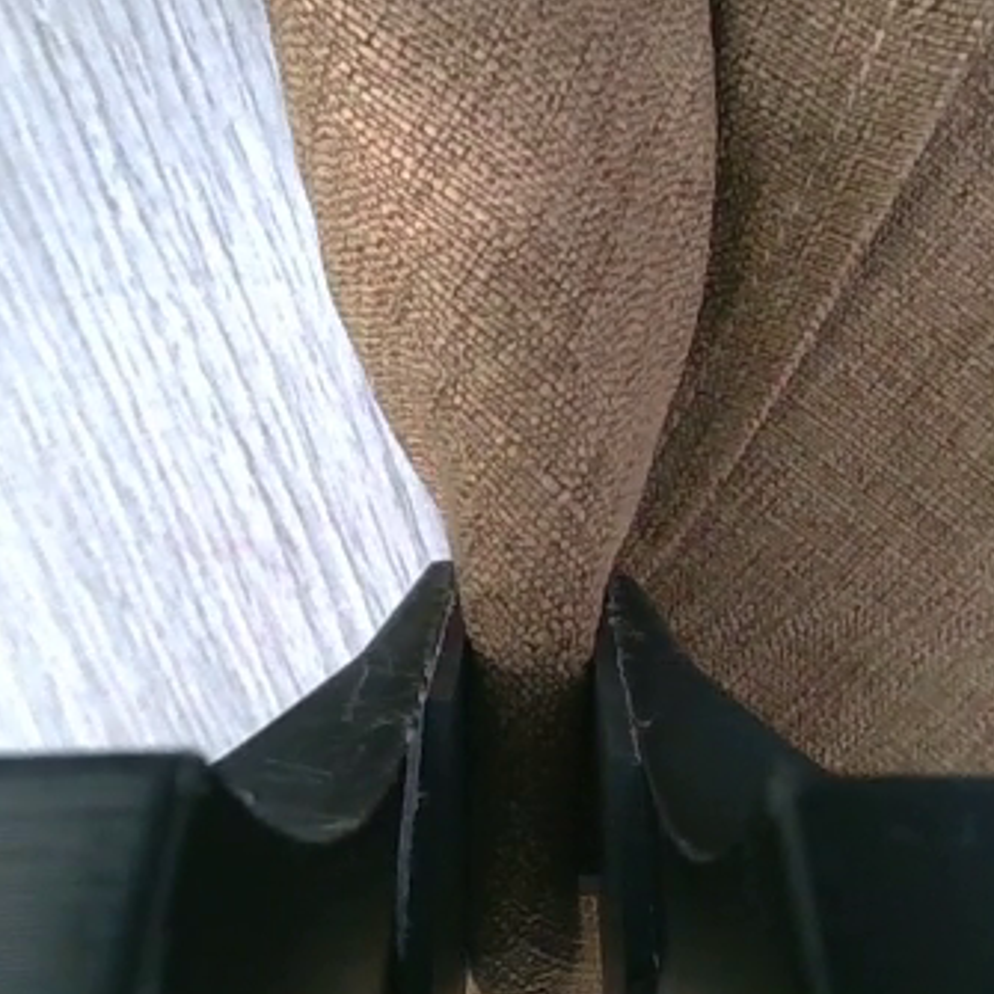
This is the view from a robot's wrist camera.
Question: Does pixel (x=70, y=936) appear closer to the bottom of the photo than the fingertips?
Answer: yes

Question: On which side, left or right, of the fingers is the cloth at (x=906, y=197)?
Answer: right

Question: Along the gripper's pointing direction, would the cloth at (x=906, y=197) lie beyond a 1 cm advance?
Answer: yes

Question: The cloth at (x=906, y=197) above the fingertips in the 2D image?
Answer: yes

